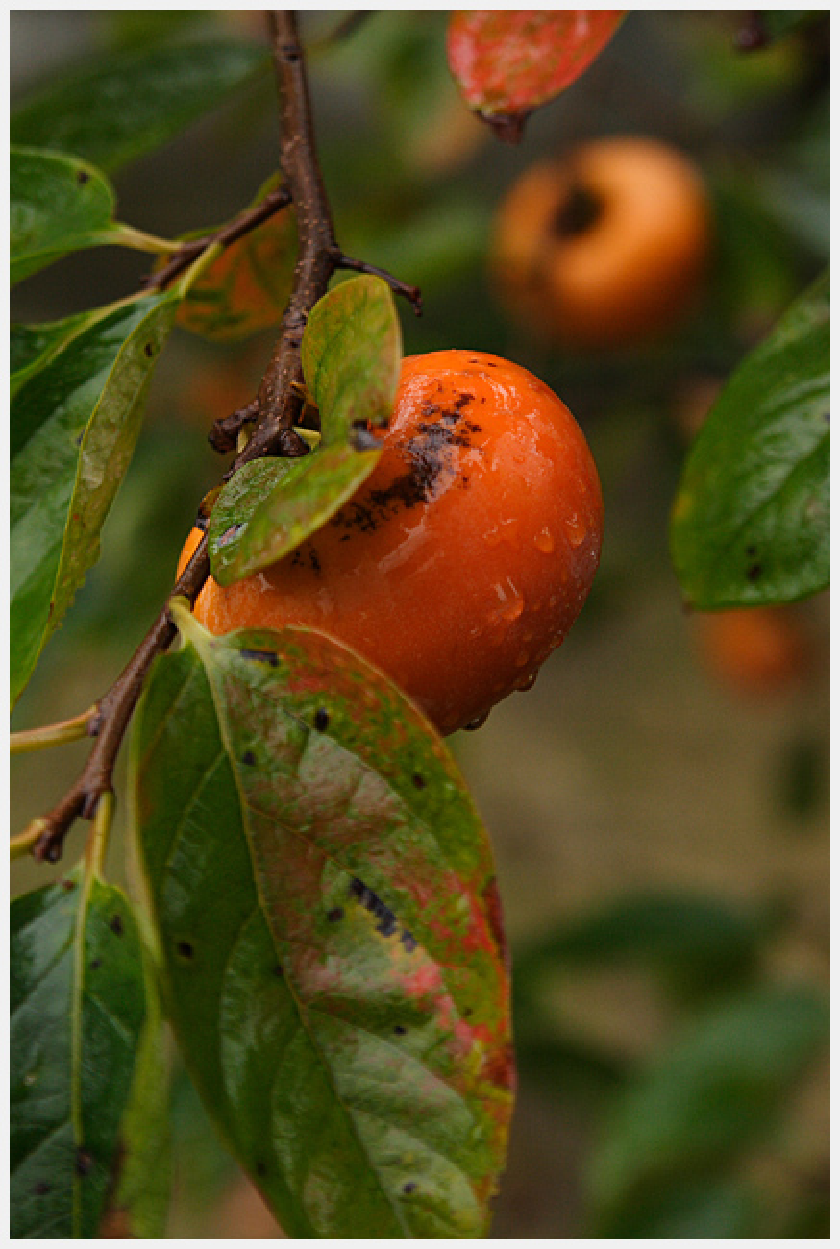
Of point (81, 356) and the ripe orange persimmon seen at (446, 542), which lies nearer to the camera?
the ripe orange persimmon seen at (446, 542)
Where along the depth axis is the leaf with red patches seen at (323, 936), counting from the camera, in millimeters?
approximately 274 millimeters
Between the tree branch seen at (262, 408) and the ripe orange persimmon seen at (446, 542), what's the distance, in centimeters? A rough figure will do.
approximately 4 centimeters
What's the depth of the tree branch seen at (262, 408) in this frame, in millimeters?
approximately 282 millimeters
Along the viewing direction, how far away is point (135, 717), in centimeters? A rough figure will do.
approximately 28 centimeters
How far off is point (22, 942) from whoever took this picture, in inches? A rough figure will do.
approximately 12 inches
